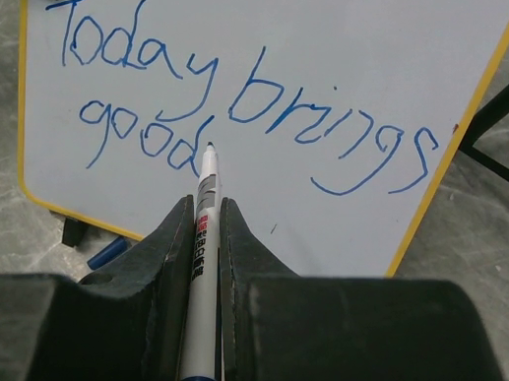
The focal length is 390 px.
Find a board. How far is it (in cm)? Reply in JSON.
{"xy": [334, 54], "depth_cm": 26.7}
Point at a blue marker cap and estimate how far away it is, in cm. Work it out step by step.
Position in the image: (119, 241)
Edges: (91, 267), (126, 240)
Span in pixels = sqrt((126 - 91)^2 + (267 - 240)^2) = 44 px
True span: about 4.1 cm
Depth = focal length * true span / span in pixels = 390 * 4.1 / 44 = 36.3 cm
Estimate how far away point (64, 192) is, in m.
0.37
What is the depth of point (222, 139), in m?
0.31
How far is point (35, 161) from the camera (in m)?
0.36
